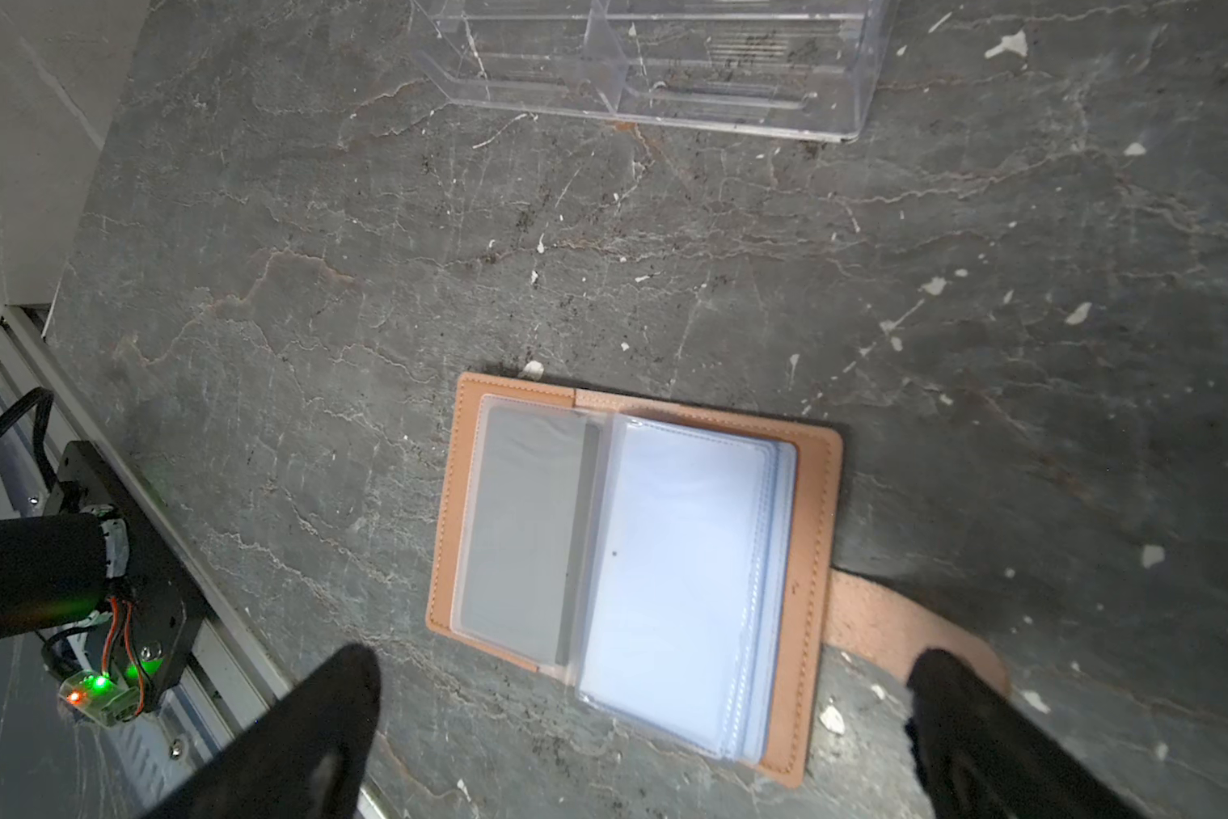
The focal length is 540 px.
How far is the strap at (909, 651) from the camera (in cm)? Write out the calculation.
True size: about 2.2 cm
Opposite edges: (896, 677), (930, 611)
Apparent size = sqrt((930 - 896)^2 + (677 - 611)^2) = 74 px
Distance = focal length * true size / apparent size = 540 * 2.2 / 74 = 16.1 cm
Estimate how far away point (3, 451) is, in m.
0.447
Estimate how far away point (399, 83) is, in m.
0.291
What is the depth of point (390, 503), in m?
0.261
